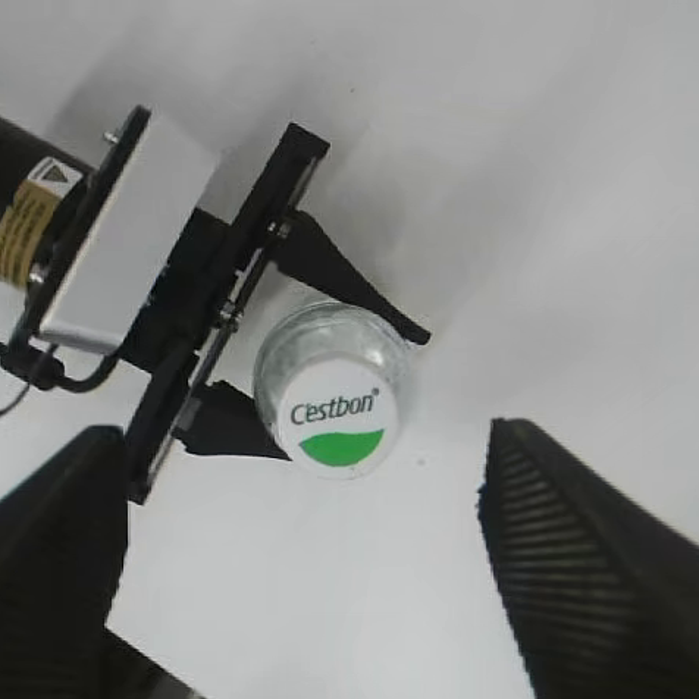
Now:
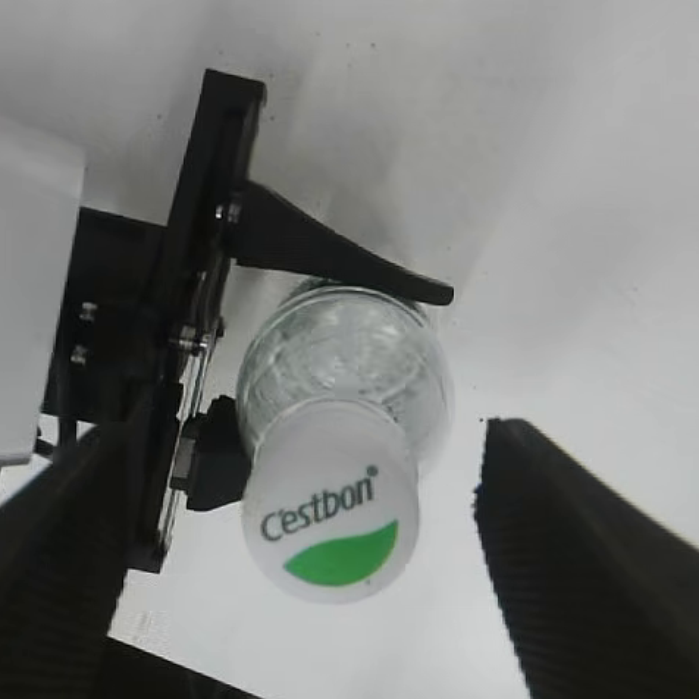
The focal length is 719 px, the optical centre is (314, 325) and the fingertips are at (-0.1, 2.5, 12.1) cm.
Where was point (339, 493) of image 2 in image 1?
[350, 401]
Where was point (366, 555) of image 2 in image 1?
[357, 449]
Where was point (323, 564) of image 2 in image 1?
[326, 449]
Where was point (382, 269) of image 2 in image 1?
[380, 300]
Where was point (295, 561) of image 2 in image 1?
[308, 442]
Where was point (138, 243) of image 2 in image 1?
[207, 231]
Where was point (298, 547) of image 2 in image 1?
[313, 432]
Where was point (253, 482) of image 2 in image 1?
[291, 382]
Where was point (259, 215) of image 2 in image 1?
[302, 236]
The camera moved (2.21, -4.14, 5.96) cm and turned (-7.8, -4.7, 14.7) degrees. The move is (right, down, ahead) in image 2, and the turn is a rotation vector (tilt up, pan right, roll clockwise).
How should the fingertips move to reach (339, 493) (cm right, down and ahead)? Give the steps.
Match in image 1: (350, 401)
Lens distortion: small
Corrected for the turn = (350, 401) rotated by (7.8, 4.7, -14.7) degrees = (414, 285)
Shift in y = 285 - 493 = -208 px
Pixels from centre = 285 - 325 = -40 px
Depth = (focal length × move down - pixels from centre × move ahead) / shift = (719 × (-4.14) - (-40) × 5.96) / (-208) = (-2976.66 - (-238.4)) / (-208) = -2738.26 / (-208) = 13.2 cm
Right of the camera = (x - centre x) × depth / focal length = (339 - 314) × 13.2 / 719 = 0.5 cm
Down from the camera = (y - centre y) × depth / focal length = (493 - 325) × 13.2 / 719 = 3.1 cm
Offset = (right, down, depth) - fingertips = (0.5, 3.1, 13.2) - (-0.1, 2.5, 12.1) = (0.6, 0.6, 1.1) cm
Would the fingertips close on that exact spot? maybe
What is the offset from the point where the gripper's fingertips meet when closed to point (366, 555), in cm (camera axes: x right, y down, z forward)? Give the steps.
Match in image 1: (357, 449)
Lens distortion: small
Corrected for the turn = (357, 449) rotated by (7.8, 4.7, -14.7) degrees = (433, 329)
Shift in y = 329 - 555 = -226 px
Pixels from centre = 329 - 325 = 4 px
Depth = (focal length × move down - pixels from centre × move ahead) / shift = (719 × (-4.14) - 4 × 5.96) / (-226) = (-2976.66 - 23.84) / (-226) = -3000.5 / (-226) = 13.3 cm
Right of the camera = (x - centre x) × depth / focal length = (366 - 314) × 13.3 / 719 = 1.0 cm
Down from the camera = (y - centre y) × depth / focal length = (555 - 325) × 13.3 / 719 = 4.3 cm
Offset = (right, down, depth) - fingertips = (1.0, 4.3, 13.3) - (-0.1, 2.5, 12.1) = (1.1, 1.8, 1.2) cm
Would the fingertips close on that exact spot? no
